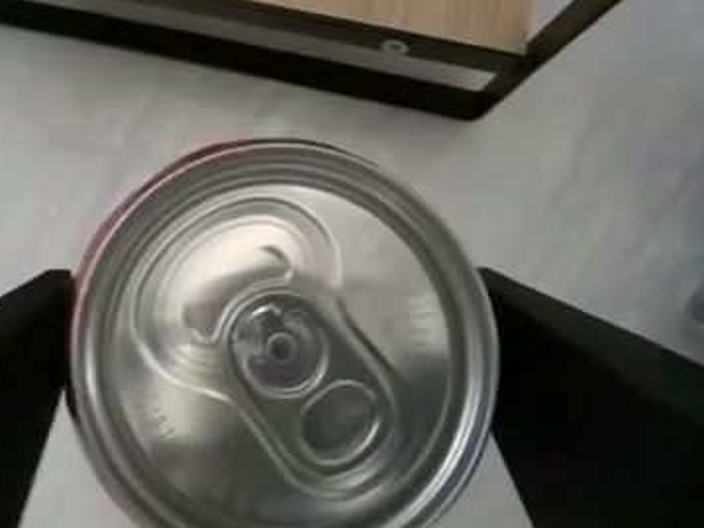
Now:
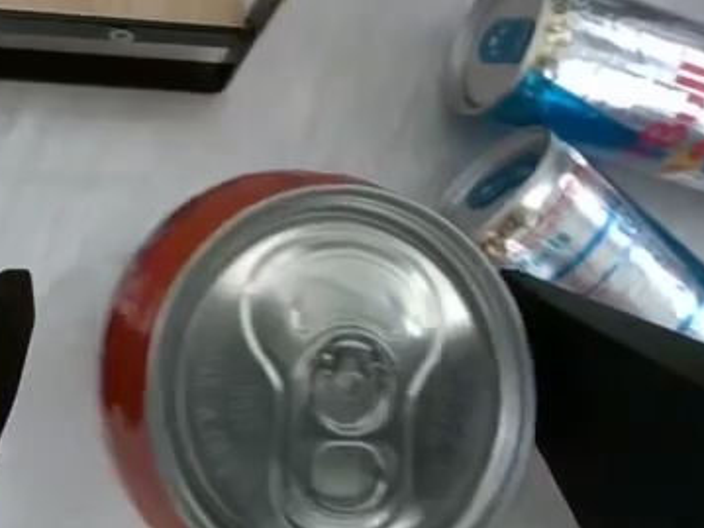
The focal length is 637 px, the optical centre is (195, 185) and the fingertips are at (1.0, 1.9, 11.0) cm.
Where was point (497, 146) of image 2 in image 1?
out of view
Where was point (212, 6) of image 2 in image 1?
[495, 30]
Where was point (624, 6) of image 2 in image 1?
out of view
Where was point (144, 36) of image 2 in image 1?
[417, 50]
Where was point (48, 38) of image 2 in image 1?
[321, 42]
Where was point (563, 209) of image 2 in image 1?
out of view
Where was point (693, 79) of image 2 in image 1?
out of view
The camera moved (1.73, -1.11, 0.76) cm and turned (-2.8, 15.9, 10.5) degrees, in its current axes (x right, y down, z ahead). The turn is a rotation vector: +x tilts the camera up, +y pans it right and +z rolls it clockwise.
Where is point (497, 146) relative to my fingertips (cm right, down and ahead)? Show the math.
Same point in image 1: out of view, so can't triangulate
Estimated depth ≈ 21.6 cm
Right of the camera = (x - centre x) · depth / focal length = (497 - 195) · 21.6 / 637 = 10.2 cm
Down from the camera = (y - centre y) · depth / focal length = (146 - 185) · 21.6 / 637 = -1.3 cm
Offset = (right, down, depth) - fingertips = (10.2, -1.3, 21.6) - (1.0, 1.9, 11.0) = (9.2, -3.2, 10.6) cm
If I closed now, would that point be between the fingertips? no
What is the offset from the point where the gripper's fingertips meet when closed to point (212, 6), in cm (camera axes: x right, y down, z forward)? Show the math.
Same point in image 1: (495, 30)
Lens distortion: small
Corrected for the turn = (495, 30) rotated by (2.8, -15.9, -10.5) degrees = (270, -23)
Shift in x = 270 - 212 = 58 px
Pixels from centre = 270 - 195 = 75 px
Depth = (focal length · move right - pixels from centre · move ahead) / shift = (637 · 1.73 - 75 · 0.76) / 58 = (1102.01 - 57) / 58 = 1045.01 / 58 = 18.0 cm
Right of the camera = (x - centre x) · depth / focal length = (212 - 195) · 18.0 / 637 = 0.5 cm
Down from the camera = (y - centre y) · depth / focal length = (6 - 185) · 18.0 / 637 = -5.1 cm
Offset = (right, down, depth) - fingertips = (0.5, -5.1, 18.0) - (1.0, 1.9, 11.0) = (-0.5, -7.0, 7.0) cm
If I closed now, would that point be between the fingertips? no
